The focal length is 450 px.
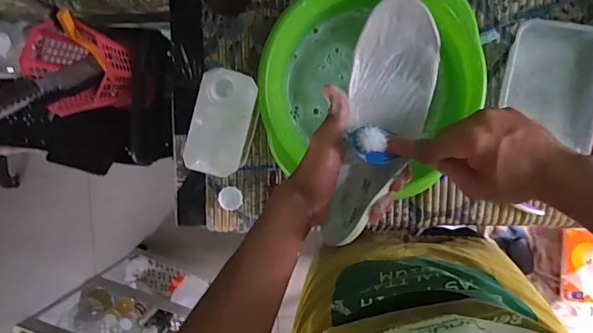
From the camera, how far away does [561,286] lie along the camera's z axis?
1377 mm

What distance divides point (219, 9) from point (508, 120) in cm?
41.5

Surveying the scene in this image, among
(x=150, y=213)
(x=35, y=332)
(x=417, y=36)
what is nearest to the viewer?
(x=417, y=36)

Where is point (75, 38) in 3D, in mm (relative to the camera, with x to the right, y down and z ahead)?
(-267, -154, 545)

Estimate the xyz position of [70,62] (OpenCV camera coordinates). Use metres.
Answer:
(-0.312, -0.144, 0.622)

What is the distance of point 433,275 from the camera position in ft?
1.67

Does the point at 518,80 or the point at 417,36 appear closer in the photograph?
the point at 417,36

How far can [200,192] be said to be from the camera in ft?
2.31

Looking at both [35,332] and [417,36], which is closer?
[417,36]

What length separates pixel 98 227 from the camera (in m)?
1.59

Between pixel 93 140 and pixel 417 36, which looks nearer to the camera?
pixel 417 36

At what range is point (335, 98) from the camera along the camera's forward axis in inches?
17.43

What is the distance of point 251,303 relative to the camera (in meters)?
0.41

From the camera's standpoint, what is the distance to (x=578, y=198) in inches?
15.06

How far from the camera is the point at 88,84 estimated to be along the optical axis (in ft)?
2.01

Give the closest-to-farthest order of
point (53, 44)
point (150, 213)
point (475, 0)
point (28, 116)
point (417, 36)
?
point (417, 36)
point (53, 44)
point (475, 0)
point (28, 116)
point (150, 213)

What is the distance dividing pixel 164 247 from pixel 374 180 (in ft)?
4.04

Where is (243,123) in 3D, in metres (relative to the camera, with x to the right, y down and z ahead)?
(-0.065, -0.052, 0.550)

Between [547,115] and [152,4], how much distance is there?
26.83 inches

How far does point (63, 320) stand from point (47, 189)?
2.689ft

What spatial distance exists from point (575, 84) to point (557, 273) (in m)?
0.98

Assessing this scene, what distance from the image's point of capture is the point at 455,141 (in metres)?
0.42

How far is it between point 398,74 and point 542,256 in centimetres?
118.9
